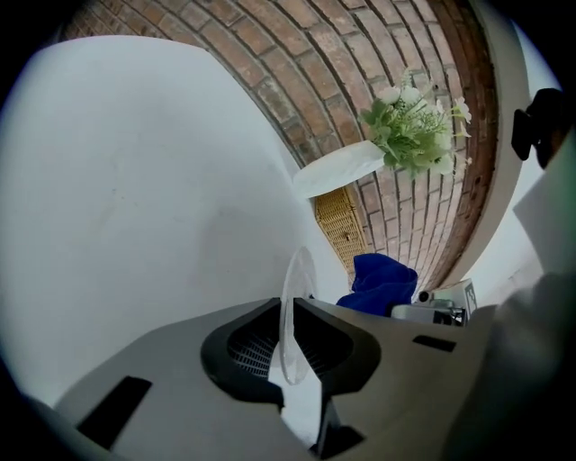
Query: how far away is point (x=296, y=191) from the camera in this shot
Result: Estimated at 28.5 cm.
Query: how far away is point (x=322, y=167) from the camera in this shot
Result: Estimated at 24.0 cm.
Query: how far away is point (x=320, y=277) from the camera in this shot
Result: Estimated at 28.2 cm.
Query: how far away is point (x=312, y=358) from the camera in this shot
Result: Estimated at 7.4 cm.
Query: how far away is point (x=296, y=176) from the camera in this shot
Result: Estimated at 27.2 cm.
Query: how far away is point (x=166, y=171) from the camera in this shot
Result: Estimated at 8.4 cm.
